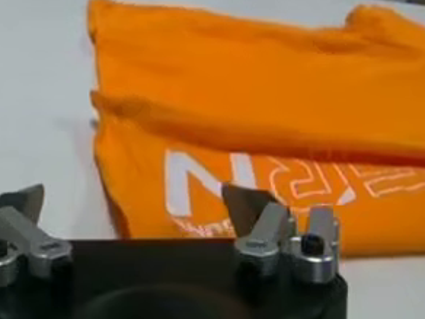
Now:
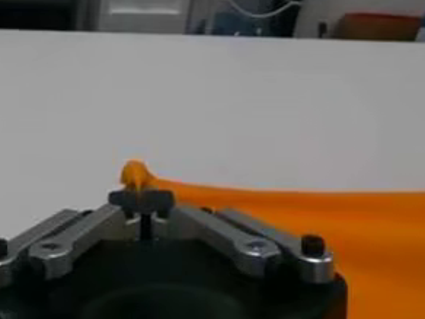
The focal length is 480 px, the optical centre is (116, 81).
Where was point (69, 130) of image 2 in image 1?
[60, 15]
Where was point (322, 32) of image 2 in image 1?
hidden
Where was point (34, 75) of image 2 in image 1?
out of view
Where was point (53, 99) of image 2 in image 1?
out of view
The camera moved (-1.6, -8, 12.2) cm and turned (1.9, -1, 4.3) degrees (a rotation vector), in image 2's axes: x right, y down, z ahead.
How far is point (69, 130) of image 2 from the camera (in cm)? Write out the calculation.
In image 1: (60, 15)
Lens distortion: small
Without the rotation = (60, 15) rotated by (-1.9, 1, -4.3) degrees = (65, 35)
Shift in y = 35 − 130 = -95 px
Pixels from centre = 35 − 81 = -46 px
Depth = (focal length × move down − pixels from centre × move ahead) ÷ shift = (480 × (-8) − (-46) × 12.2) ÷ (-95) = (-3840 − (-561.2)) ÷ (-95) = -3278.8 ÷ (-95) = 34.5 cm
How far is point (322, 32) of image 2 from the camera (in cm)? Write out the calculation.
In image 1: hidden, so can't triangulate
Depth by eye ≈ 190.8 cm
